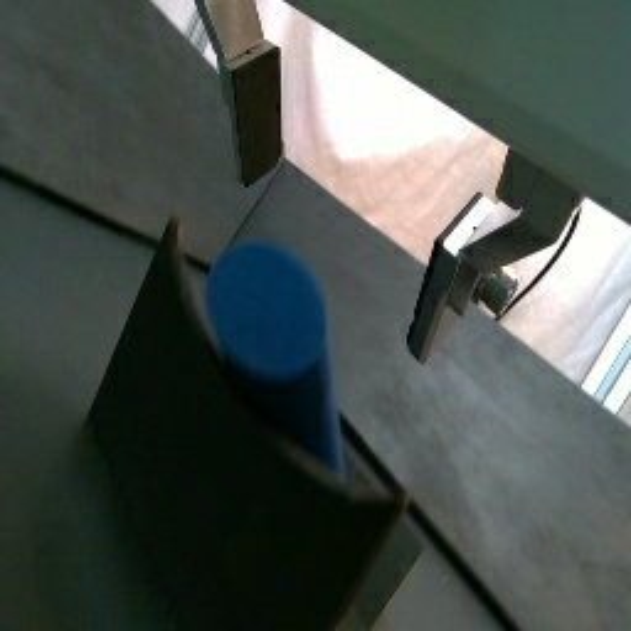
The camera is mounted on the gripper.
- How far do you reckon pixel (321, 523) is from pixel (600, 333), in centimetres?
- Somewhere around 48.9 centimeters.
- How far apart, point to point, are pixel (578, 531) and pixel (388, 415), in centimetres?
- The distance is about 15.8 centimeters.
- Along the viewing direction, how far away is pixel (388, 415), in centimetres?
- Maybe 34.9 centimeters.
- what's the real distance pixel (321, 48) to pixel (158, 341)
[centimetres]
- Approximately 67.8 centimeters.
- Tell me whether pixel (158, 341) is closer to the camera than pixel (321, 48). Answer yes or no.
- yes
- what is distance of pixel (321, 523) to the camera
[centimetres]
- Pixel (321, 523) sits about 10.3 centimeters away.
- How far is pixel (600, 333) from me, looking through this camera, in centimetres?
- 45.2 centimeters from the camera.
